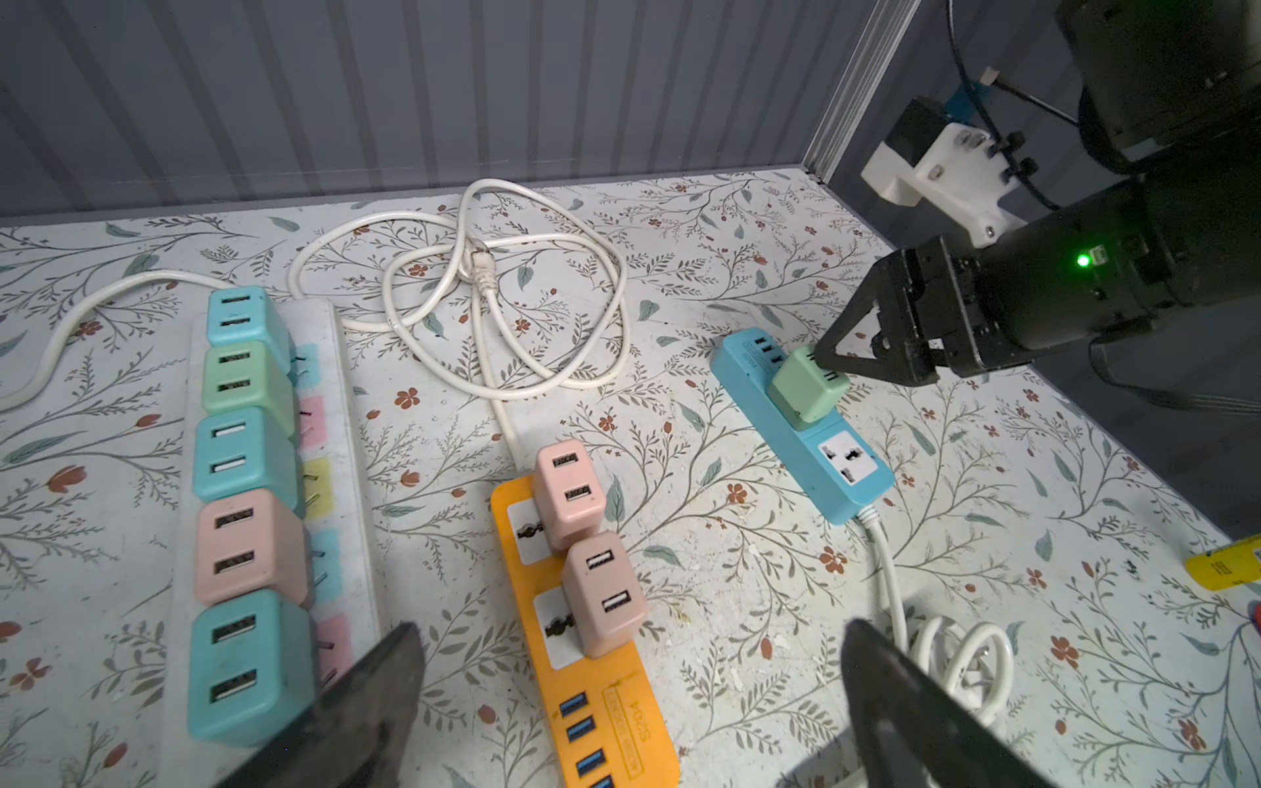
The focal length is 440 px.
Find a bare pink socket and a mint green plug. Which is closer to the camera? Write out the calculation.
Bare pink socket: pixel (251, 537), depth ≈ 17.6 cm
Mint green plug: pixel (808, 389), depth ≈ 30.7 cm
Depths: 17.6 < 30.7
Closer: bare pink socket
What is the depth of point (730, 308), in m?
0.45
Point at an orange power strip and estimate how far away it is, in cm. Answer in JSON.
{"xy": [615, 748], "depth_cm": 19.6}
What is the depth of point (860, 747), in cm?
8.7
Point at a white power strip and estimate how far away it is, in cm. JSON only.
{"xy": [343, 616], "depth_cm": 20.5}
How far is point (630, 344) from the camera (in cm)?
39.0
